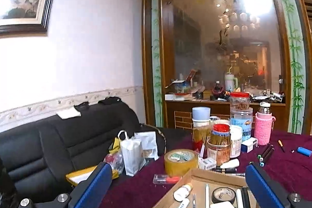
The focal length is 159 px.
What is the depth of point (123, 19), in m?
1.612
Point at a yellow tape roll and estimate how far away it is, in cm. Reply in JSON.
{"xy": [181, 162], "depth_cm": 44.9}
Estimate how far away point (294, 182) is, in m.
0.346
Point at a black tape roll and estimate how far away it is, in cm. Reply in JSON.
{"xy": [223, 195], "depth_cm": 35.0}
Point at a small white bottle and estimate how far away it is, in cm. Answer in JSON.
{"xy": [182, 192], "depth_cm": 34.5}
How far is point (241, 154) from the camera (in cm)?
57.0
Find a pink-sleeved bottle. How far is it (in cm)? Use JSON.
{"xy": [262, 126], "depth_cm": 60.7}
